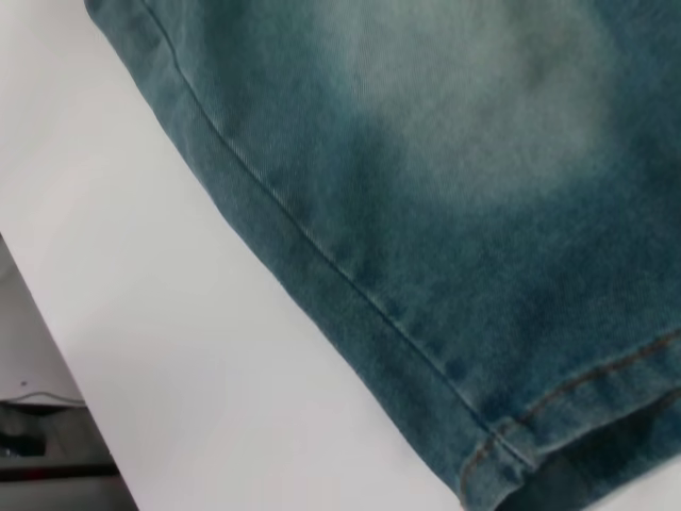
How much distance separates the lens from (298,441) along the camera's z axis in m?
0.264

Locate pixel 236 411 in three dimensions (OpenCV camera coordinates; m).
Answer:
(-0.048, 0.067, 0.280)

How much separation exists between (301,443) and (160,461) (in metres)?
0.073

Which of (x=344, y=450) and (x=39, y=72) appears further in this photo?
(x=39, y=72)

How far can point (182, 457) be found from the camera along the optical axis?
28.7 centimetres

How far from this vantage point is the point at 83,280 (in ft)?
1.112

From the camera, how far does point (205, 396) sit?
0.288 m

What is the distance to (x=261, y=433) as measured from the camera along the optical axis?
0.272m

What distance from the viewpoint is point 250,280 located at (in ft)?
0.962

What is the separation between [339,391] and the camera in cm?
26.1

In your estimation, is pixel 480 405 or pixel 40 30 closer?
pixel 480 405

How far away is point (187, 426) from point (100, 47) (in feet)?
0.753

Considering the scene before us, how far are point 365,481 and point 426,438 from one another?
0.032 meters

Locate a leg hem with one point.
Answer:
[596,395]

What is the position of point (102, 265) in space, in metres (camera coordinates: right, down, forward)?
(-0.127, 0.004, 0.336)

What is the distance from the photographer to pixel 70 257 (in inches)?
13.66

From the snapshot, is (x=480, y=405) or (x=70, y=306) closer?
(x=480, y=405)

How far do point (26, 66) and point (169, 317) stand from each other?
0.692 ft
